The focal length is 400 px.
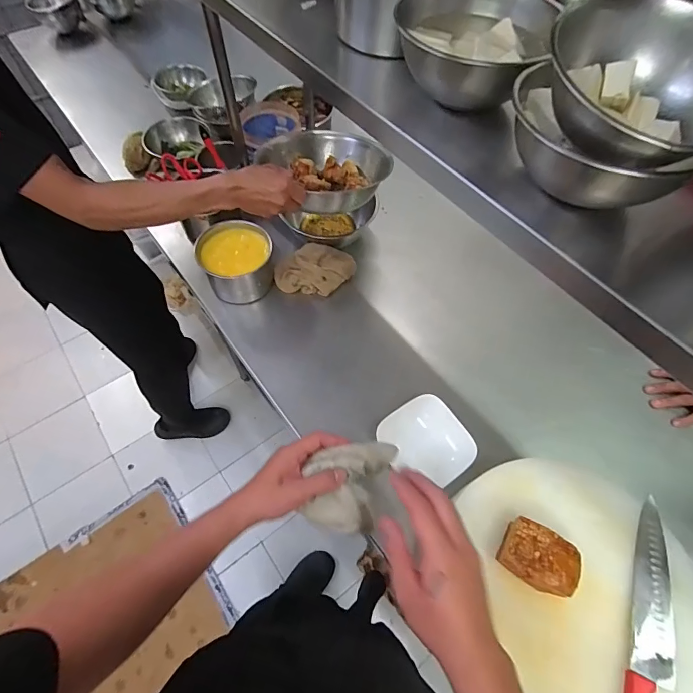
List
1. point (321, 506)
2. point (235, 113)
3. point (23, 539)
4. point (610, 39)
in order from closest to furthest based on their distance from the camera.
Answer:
point (610, 39), point (321, 506), point (235, 113), point (23, 539)

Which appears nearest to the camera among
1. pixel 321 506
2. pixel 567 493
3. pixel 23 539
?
pixel 321 506

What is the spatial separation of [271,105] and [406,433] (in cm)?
94.9

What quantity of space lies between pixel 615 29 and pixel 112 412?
1.791m

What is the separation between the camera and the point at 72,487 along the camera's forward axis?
1471mm

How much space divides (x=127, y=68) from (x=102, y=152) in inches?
13.30

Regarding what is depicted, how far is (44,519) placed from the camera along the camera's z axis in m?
1.412

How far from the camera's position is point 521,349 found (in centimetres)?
84.0

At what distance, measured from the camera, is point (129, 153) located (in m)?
1.031

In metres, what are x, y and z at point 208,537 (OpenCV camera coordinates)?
(-0.154, 0.213, 0.441)

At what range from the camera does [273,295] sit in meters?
0.891

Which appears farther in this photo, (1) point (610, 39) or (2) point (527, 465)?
(2) point (527, 465)

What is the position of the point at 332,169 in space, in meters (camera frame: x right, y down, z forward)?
(-0.029, -0.369, 0.823)

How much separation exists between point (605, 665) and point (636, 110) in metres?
0.622

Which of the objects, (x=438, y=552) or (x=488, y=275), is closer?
(x=438, y=552)

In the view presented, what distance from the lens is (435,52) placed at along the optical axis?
0.389 meters

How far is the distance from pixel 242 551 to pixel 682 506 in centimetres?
122.9

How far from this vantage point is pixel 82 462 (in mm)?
1511

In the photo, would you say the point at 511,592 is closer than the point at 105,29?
Yes

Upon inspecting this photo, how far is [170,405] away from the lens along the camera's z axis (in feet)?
4.839

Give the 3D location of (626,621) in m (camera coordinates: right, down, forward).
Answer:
(0.364, 0.358, 0.514)

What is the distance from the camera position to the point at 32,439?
155.5cm

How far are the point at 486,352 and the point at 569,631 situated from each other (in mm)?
511
